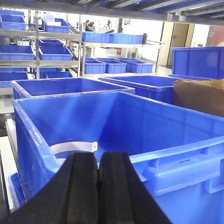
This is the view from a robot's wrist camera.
- the cardboard box at x=214, y=98 distance from lens (millimetres): 661
- depth to the blue bin at x=183, y=150 (millimetres): 289
- viewer distance to the spot at pixel x=158, y=190 (millimetres): 275
- nearer the camera, the spot at pixel x=134, y=11 or the spot at pixel x=48, y=212: spot at pixel x=48, y=212
- the spot at pixel x=184, y=193 or the spot at pixel x=60, y=214 farther away: spot at pixel x=184, y=193
